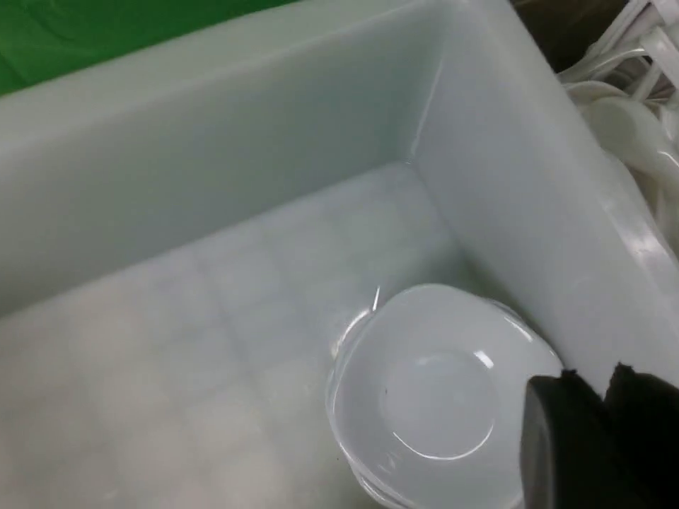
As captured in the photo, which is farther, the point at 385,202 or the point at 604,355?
the point at 385,202

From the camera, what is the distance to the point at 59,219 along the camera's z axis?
348 millimetres

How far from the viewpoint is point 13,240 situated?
0.346 m

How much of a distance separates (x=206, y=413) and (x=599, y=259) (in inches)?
9.65

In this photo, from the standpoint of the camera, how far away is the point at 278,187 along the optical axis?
42.0 centimetres

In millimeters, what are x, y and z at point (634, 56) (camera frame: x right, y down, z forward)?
(200, -134, 432)

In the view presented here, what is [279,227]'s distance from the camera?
438 millimetres

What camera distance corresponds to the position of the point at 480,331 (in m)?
0.386

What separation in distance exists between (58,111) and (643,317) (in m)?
0.289

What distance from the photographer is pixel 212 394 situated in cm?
39.8

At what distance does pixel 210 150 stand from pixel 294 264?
107mm

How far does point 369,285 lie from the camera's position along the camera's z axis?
1.400 ft

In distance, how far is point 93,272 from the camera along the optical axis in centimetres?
41.1

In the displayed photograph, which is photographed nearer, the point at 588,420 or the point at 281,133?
the point at 588,420

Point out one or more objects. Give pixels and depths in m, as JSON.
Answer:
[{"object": "dish", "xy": [429, 395], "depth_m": 0.386}]

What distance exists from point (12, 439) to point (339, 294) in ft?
0.706

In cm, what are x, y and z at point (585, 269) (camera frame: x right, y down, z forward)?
(13.0, 0.8, 33.3)

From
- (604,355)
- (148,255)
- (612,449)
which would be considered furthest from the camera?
(148,255)
